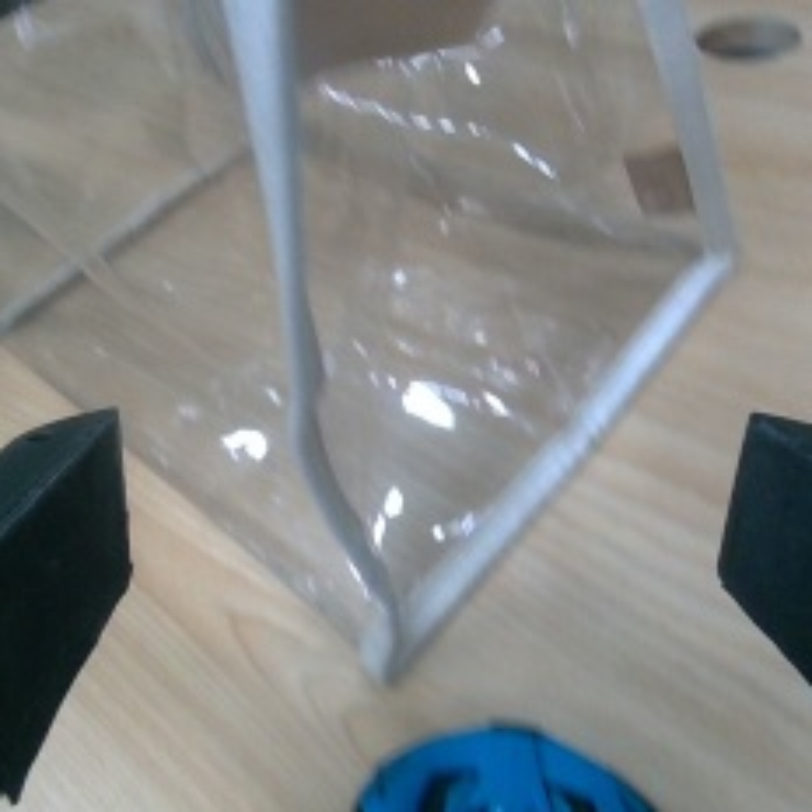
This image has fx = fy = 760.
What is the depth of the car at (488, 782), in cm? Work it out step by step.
Physical span ~ 5.6 cm
Edge pixels: (369, 782), (628, 782)
Span in the image = 628 - 369 = 259 px
Depth = focal length * physical span / span in the image = 760 * 5.6 / 259 = 16.4 cm
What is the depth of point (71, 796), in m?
0.20
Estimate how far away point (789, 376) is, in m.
0.25
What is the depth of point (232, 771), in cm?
19.8
